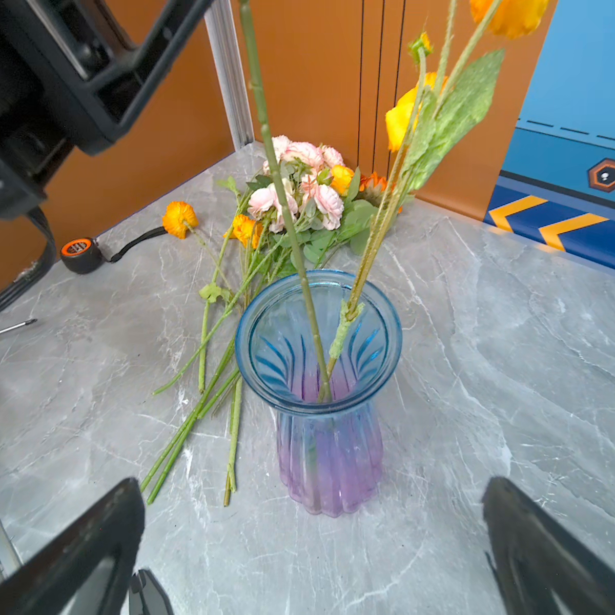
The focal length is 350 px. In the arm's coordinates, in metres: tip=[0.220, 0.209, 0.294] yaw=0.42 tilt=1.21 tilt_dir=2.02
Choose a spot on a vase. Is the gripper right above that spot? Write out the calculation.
Vase: at (329, 438)
Spot straight below the gripper: (334, 592)
Error right in the image: about 0.004 m
Error up in the image: about 0.070 m
Image right, in the arm's axes = (cos(yaw), sin(yaw)) = (cos(0.42), sin(0.42)) = (0.913, 0.408)
Image up, in the arm's axes = (-sin(yaw), cos(yaw)) = (-0.408, 0.913)
Move = error right * image right + error up * image up = 0.004 * (0.913, 0.408) + 0.070 * (-0.408, 0.913) = (-0.025, 0.066) m
New position = tip + move = (0.220, 0.209) + (-0.025, 0.066) = (0.195, 0.275) m
Length of the move = sqrt((-0.025)^2 + 0.066^2) = 0.071 m
Lined up (within 0.02 m)? 0.071 >= 0.02, so no
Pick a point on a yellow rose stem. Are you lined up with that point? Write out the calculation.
Yellow rose stem: at (322, 370)
Spot straight below the gripper: (334, 592)
Error right in the image: about 0.000 m
Error up in the image: about 0.106 m
Image right, in the arm's axes = (cos(yaw), sin(yaw)) = (cos(0.42), sin(0.42)) = (0.913, 0.408)
Image up, in the arm's axes = (-sin(yaw), cos(yaw)) = (-0.408, 0.913)
Move = error right * image right + error up * image up = 0.000 * (0.913, 0.408) + 0.106 * (-0.408, 0.913) = (-0.043, 0.097) m
New position = tip + move = (0.220, 0.209) + (-0.043, 0.097) = (0.177, 0.306) m
Length of the move = sqrt((-0.043)^2 + 0.097^2) = 0.106 m
Lined up (within 0.02 m)? 0.106 >= 0.02, so no
